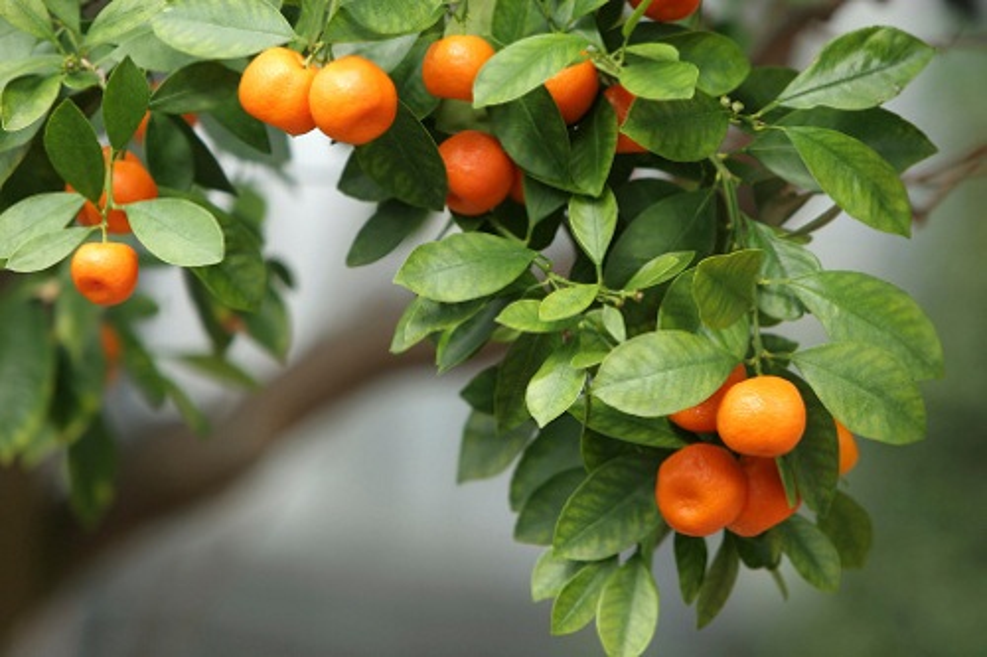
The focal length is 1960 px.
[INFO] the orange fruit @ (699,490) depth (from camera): 83.0 centimeters
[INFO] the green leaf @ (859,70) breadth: 3.3 centimeters
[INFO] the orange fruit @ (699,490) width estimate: 3.9 centimeters
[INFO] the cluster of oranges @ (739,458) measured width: 7.8 centimeters
